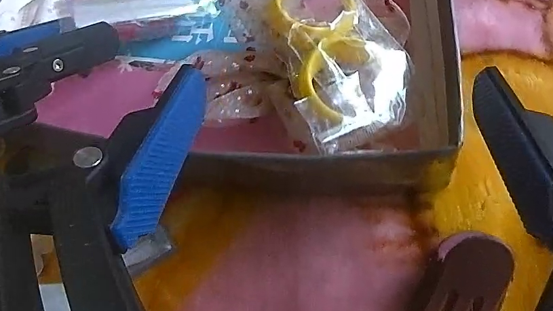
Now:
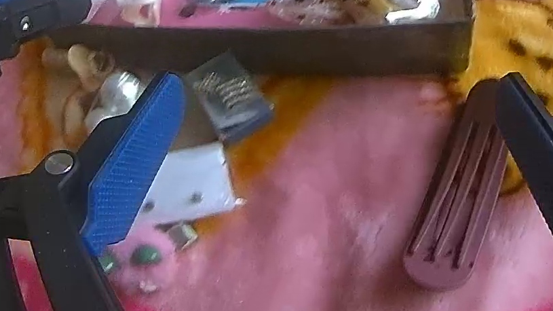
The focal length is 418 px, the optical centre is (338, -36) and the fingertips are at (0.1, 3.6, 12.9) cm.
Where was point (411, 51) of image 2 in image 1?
[364, 179]
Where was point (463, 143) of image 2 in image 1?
out of view
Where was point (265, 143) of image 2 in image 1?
[171, 282]
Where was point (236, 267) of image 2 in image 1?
out of view
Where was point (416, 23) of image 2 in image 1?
[370, 146]
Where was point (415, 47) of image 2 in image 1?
[369, 176]
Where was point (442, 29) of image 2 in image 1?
[408, 161]
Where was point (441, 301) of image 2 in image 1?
out of view
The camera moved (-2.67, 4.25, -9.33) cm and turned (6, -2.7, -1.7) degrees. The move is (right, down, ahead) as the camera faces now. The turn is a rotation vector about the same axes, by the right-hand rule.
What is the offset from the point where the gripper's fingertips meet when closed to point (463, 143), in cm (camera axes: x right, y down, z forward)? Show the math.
Match in image 1: out of view, so can't triangulate
Depth by eye ≈ 17.7 cm
Right of the camera ≈ 5.8 cm
Down from the camera ≈ 8.4 cm
Offset = (right, down, depth) - fingertips = (5.8, 8.4, 17.7) - (0.1, 3.6, 12.9) = (5.7, 4.8, 4.8) cm
Would the fingertips close on that exact spot? no
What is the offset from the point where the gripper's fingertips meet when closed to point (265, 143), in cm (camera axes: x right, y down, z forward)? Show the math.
Match in image 1: (171, 282)
Lens distortion: too large to triangulate
Depth by eye ≈ 20.3 cm
Right of the camera ≈ -3.9 cm
Down from the camera ≈ 9.4 cm
Offset = (right, down, depth) - fingertips = (-3.9, 9.4, 20.3) - (0.1, 3.6, 12.9) = (-4.0, 5.8, 7.4) cm
Would the fingertips close on that exact spot? no
